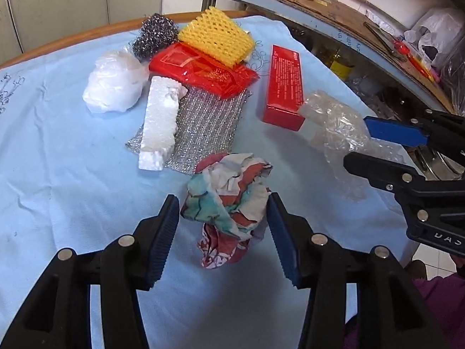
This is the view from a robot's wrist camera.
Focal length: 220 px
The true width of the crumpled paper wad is 0.05 meters.
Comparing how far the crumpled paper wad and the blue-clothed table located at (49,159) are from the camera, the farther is the blue-clothed table.
